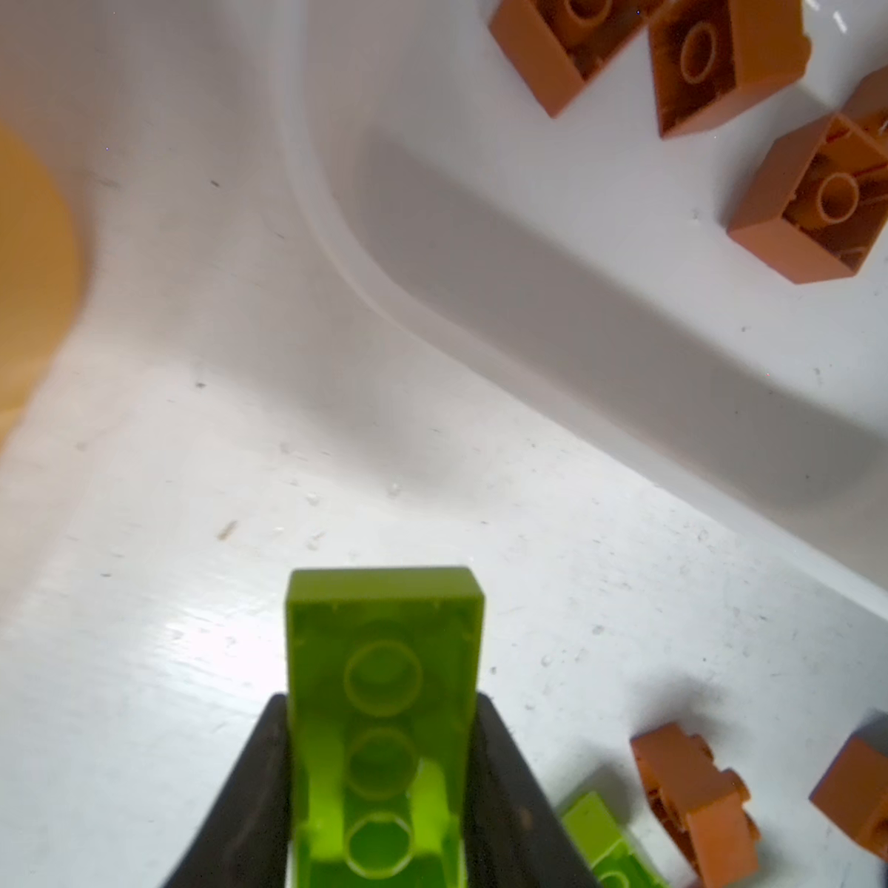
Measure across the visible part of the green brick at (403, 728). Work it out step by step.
Actual size ≈ 2.9 cm
Opposite edges: (290, 728), (470, 728)
Size in pixels = 470 − 290 = 180 px
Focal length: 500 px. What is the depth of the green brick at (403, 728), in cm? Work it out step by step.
Distance = focal length × actual size / size in pixels = 500 × 2.9 / 180 = 8.1 cm
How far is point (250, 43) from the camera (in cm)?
14.6
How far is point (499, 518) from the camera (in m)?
0.17
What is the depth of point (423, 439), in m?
0.17
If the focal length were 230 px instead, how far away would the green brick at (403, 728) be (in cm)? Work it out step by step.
Distance = focal length × actual size / size in pixels = 230 × 2.9 / 180 = 3.7 cm
